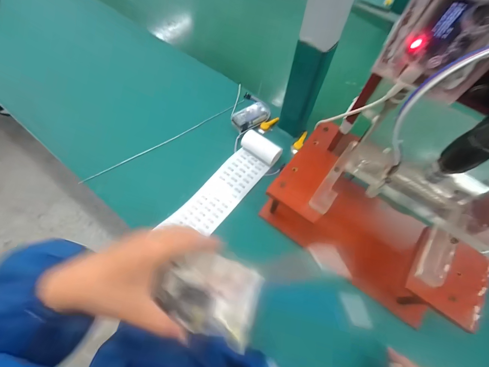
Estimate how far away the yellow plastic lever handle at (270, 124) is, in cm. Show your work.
Edge pixels: (259, 128), (279, 119)
Real span: about 4.1 cm
Span in the image = sqrt((279 - 259)^2 + (128 - 119)^2) = 22 px
Focal length: about 240 px
Depth = focal length * real span / span in the image = 240 * 4.1 / 22 = 44.7 cm
